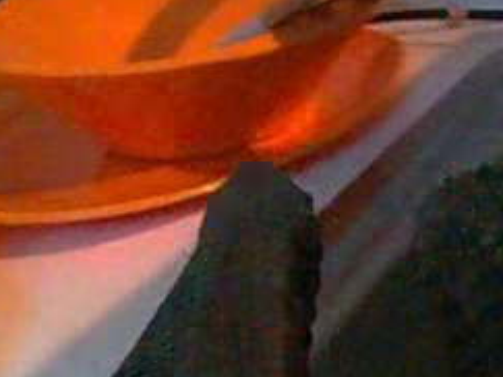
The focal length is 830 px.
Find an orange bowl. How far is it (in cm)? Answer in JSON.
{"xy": [152, 104], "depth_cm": 29.3}
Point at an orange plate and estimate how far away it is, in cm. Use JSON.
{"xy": [1, 160], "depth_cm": 36.5}
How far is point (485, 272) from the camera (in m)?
0.079
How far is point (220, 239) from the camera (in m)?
0.084
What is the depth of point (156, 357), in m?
0.068
